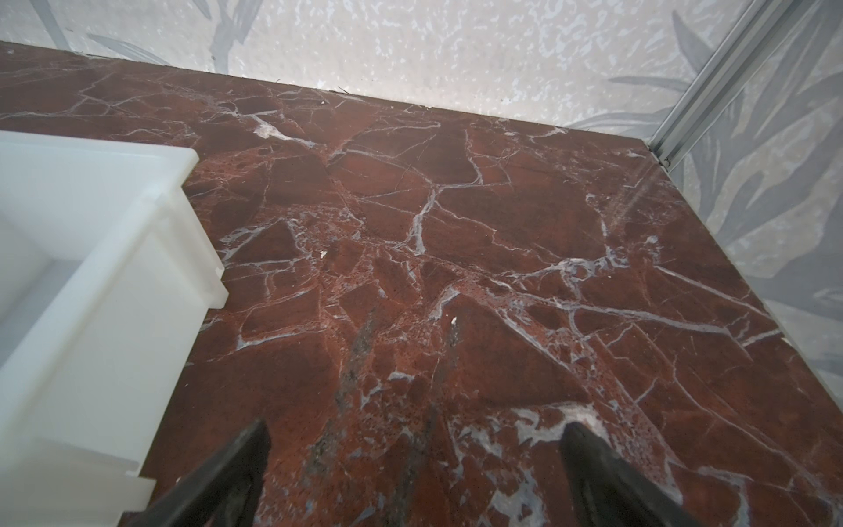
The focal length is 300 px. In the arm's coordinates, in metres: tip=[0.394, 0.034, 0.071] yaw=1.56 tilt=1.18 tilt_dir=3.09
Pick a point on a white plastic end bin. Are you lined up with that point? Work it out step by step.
White plastic end bin: at (112, 268)
Going straight down, the gripper lands at: (395, 469)
Gap right in the picture ≈ -0.102 m
Gap up in the picture ≈ 0.044 m
Picture right, in the arm's axes = (cos(yaw), sin(yaw)) = (cos(1.56), sin(1.56)) = (0.011, 1.000)
Picture up, in the arm's axes = (-sin(yaw), cos(yaw)) = (-1.000, 0.011)
Move = gap right × picture right + gap up × picture up = -0.102 × (0.011, 1.000) + 0.044 × (-1.000, 0.011) = (-0.045, -0.102) m
Target = tip + move = (0.394, 0.034) + (-0.045, -0.102) = (0.349, -0.068) m
Distance to move = √((-0.045)² + (-0.102)²) = 0.111 m
Lined up (within 0.02 m)? 0.111 ≥ 0.02, so no
